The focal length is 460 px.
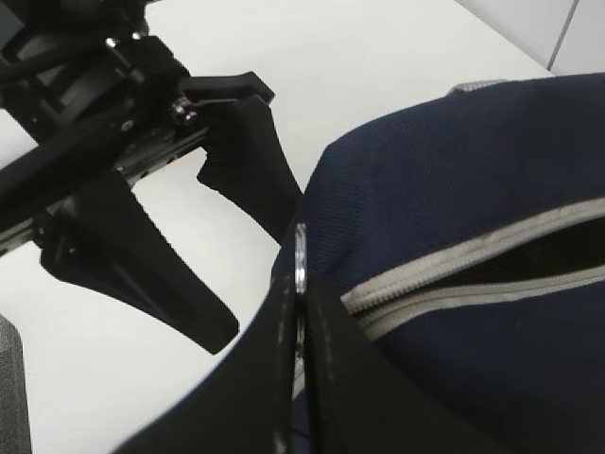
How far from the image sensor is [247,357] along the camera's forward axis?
0.080 metres

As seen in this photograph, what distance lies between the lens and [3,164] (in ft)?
1.713

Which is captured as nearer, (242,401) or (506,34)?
(242,401)

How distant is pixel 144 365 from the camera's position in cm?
36.3

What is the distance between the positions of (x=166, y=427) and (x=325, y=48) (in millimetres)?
593

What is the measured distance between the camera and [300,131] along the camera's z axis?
1.682ft

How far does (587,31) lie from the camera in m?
0.470

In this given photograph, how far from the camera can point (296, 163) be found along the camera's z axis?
1.589 ft

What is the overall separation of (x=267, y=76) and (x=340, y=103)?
108 millimetres

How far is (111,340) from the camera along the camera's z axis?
1.243 feet

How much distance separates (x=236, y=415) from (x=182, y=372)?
1.050 feet

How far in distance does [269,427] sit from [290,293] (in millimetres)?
45

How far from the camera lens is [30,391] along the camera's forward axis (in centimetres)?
35.9

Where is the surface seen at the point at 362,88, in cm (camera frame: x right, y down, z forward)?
(6.8, -14.3, 54.7)

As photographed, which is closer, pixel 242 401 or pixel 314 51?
pixel 242 401

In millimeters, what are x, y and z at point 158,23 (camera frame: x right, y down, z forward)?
(-212, -270, 677)

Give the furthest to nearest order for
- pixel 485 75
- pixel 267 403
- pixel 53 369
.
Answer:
pixel 485 75
pixel 53 369
pixel 267 403
